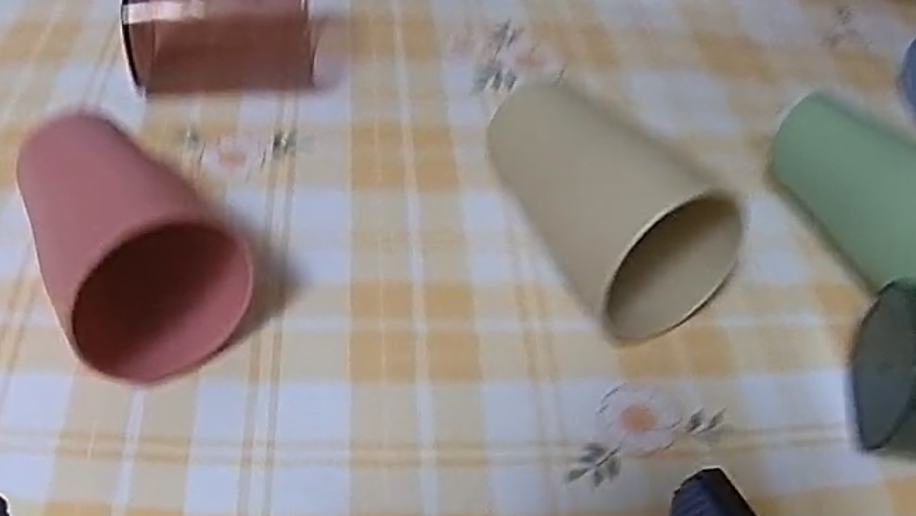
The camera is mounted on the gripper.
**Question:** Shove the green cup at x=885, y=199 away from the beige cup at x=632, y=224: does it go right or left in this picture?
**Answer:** right

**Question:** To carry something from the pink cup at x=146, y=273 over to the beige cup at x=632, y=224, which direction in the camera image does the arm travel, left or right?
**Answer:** right

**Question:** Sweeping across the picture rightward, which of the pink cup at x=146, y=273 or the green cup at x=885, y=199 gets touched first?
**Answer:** the pink cup

